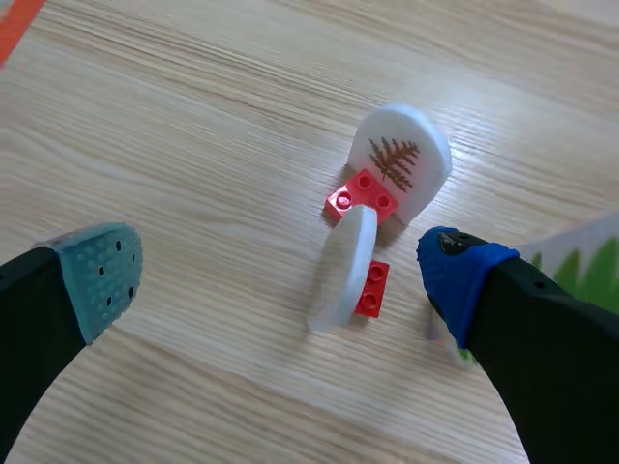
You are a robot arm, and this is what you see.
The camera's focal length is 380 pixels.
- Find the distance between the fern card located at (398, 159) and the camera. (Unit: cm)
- 20.2 centimetres
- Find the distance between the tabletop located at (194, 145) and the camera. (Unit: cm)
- 25.7 centimetres
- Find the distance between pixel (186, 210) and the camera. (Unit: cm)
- 24.7 centimetres
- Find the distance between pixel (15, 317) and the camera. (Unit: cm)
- 7.4 centimetres
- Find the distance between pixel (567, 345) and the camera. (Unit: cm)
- 6.6 centimetres
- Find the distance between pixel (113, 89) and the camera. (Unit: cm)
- 26.2 centimetres
